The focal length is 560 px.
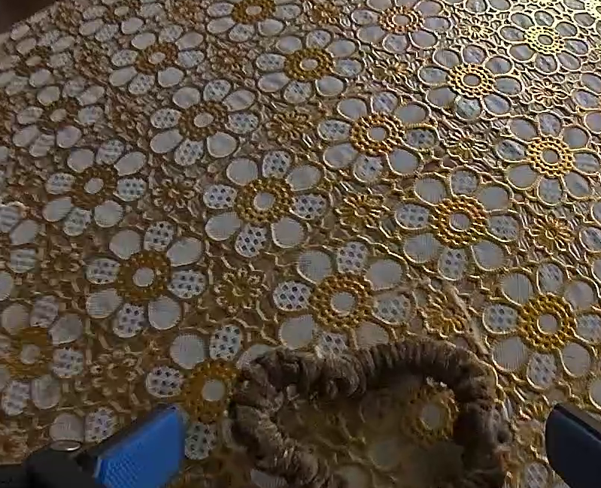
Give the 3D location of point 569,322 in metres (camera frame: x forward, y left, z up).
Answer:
(0.165, -0.086, -0.025)

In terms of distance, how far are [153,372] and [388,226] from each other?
0.089 m

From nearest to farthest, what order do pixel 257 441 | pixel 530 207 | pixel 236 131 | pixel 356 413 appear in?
pixel 257 441 < pixel 356 413 < pixel 530 207 < pixel 236 131

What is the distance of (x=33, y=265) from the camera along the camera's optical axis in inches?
7.35

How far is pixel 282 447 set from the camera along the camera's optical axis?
137 mm

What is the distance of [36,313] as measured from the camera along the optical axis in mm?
178

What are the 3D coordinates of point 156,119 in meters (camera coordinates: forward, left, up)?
(0.211, 0.057, 0.048)

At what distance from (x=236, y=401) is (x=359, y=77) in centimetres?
13.4

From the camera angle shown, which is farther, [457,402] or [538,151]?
[538,151]

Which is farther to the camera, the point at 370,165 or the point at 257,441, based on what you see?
the point at 370,165

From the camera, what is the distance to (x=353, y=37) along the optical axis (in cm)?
22.5

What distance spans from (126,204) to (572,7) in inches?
8.62

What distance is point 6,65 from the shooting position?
23.7 centimetres

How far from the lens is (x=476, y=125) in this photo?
0.201 m

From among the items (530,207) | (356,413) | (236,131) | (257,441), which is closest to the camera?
(257,441)

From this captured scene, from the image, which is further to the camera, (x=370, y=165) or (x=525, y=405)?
(x=370, y=165)

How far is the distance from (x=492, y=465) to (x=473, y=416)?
0.049 feet

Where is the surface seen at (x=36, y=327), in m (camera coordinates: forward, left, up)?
(0.176, 0.091, -0.027)

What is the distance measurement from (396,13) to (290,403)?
0.171 metres

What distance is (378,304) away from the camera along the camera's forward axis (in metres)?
0.172

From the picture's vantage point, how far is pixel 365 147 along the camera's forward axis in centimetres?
19.9

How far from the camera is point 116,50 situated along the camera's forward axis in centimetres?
23.2

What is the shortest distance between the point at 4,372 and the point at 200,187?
0.094 metres
